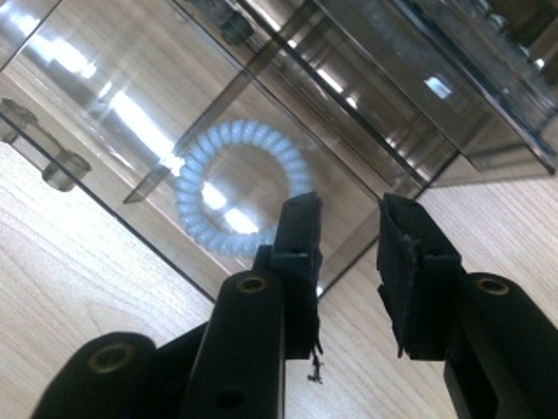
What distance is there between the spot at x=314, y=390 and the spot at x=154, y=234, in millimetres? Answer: 114 millimetres
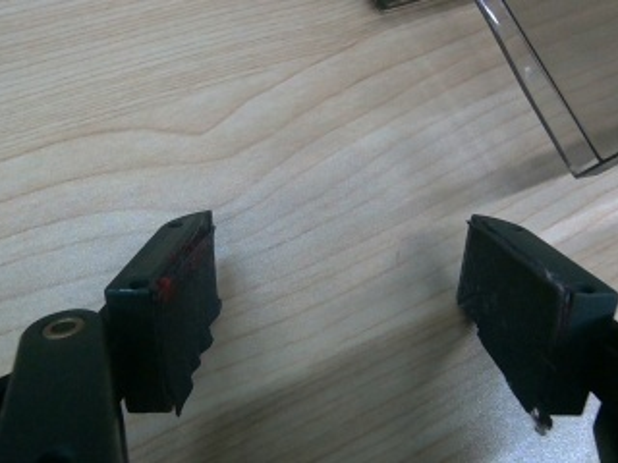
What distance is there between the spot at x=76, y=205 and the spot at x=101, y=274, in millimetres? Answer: 25 millimetres
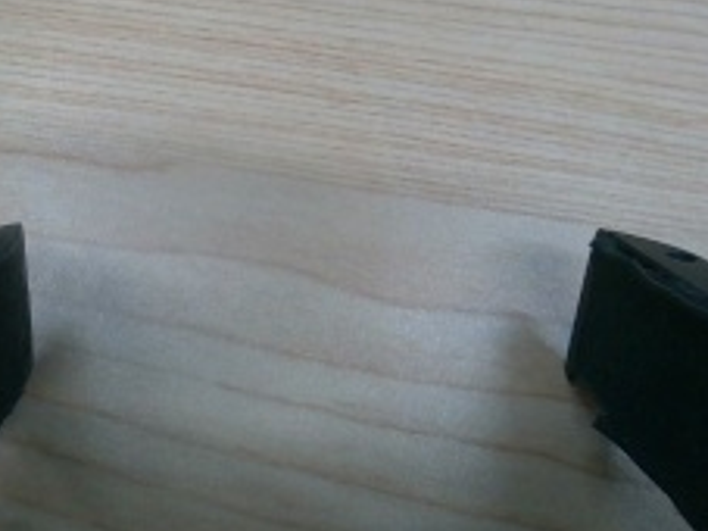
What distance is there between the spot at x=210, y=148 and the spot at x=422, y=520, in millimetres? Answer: 69 millimetres
